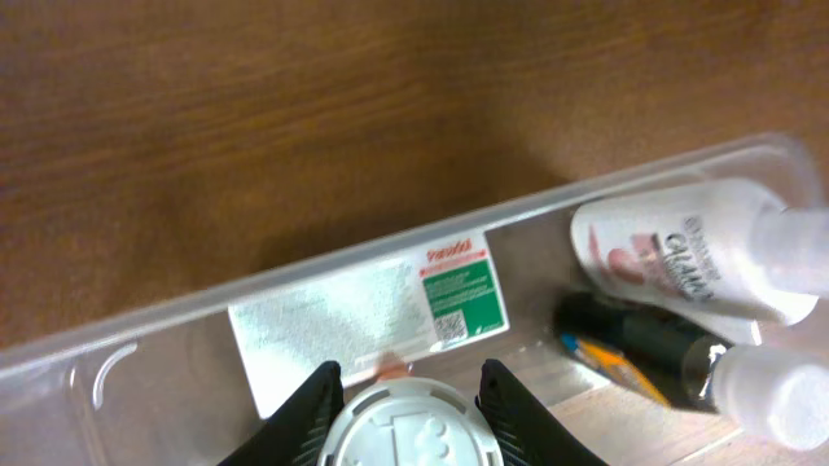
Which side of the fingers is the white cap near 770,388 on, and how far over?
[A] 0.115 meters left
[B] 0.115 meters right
B
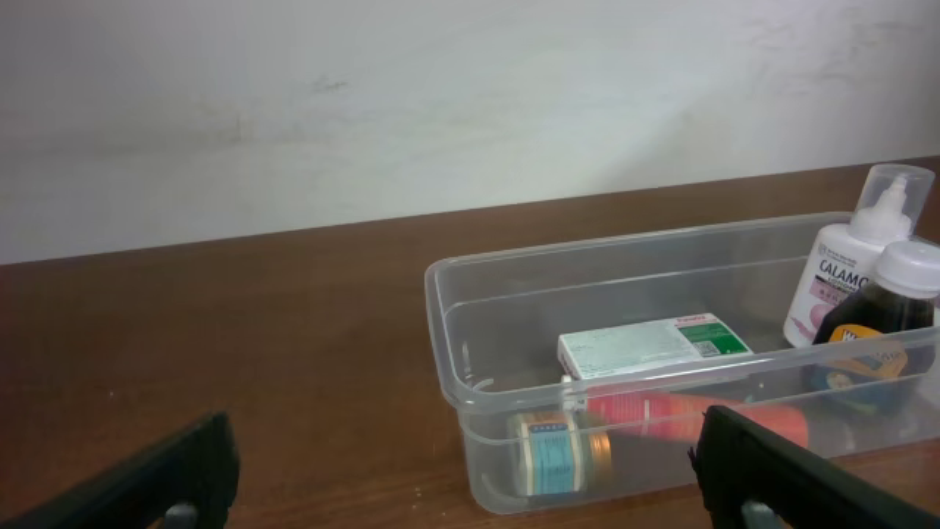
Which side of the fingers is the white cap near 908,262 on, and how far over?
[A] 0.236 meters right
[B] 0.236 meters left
A
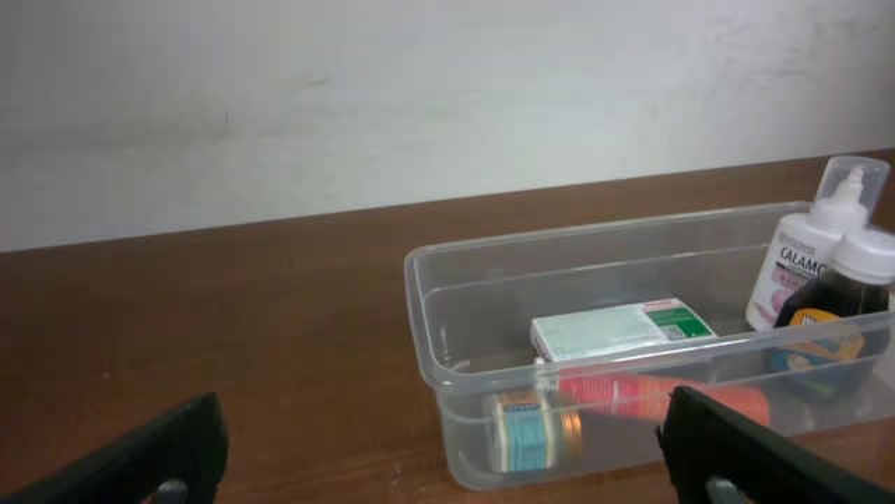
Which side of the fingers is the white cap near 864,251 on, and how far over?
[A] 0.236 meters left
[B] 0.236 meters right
B
